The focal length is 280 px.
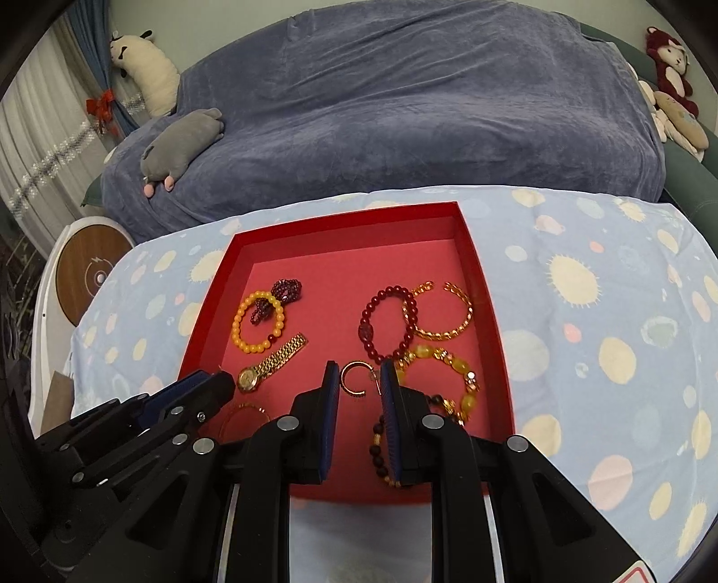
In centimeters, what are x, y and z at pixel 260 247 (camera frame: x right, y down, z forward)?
(-11.4, -6.3, 30.0)

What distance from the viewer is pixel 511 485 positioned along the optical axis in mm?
51

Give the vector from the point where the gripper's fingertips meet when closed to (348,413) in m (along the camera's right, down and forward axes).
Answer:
(-0.010, 0.047, 0.068)

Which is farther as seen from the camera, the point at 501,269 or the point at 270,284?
the point at 270,284

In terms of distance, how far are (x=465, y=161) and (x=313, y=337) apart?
659 millimetres

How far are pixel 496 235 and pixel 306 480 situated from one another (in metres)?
0.293

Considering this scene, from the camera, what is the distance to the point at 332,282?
27.7 cm

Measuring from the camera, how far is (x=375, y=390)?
0.204 metres

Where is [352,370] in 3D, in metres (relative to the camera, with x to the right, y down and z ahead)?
(-0.006, 0.055, 0.219)

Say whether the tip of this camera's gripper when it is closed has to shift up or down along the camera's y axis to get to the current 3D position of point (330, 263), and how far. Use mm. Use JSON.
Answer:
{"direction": "up", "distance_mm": 77}

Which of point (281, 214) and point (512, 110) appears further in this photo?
point (512, 110)

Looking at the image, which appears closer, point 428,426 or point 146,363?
point 428,426

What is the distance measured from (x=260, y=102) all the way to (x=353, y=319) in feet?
3.989

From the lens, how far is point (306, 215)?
1.201 ft

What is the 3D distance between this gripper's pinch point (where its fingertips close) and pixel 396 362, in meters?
0.086

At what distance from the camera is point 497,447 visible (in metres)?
0.068

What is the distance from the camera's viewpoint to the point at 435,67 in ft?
2.340

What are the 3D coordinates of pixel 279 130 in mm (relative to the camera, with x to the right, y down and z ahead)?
(-288, -608, 823)

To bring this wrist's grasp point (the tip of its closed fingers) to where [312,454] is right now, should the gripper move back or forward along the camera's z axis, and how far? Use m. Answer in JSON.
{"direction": "back", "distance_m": 0.060}

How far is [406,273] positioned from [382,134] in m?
0.575

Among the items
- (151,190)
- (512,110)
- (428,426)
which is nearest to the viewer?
(428,426)

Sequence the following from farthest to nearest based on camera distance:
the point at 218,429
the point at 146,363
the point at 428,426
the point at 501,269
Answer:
the point at 146,363 → the point at 501,269 → the point at 218,429 → the point at 428,426

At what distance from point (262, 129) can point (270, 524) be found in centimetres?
116.9

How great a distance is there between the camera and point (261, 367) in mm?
231

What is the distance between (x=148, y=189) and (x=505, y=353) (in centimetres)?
125.4

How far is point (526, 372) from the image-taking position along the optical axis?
0.184 m

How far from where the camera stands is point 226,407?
0.217m
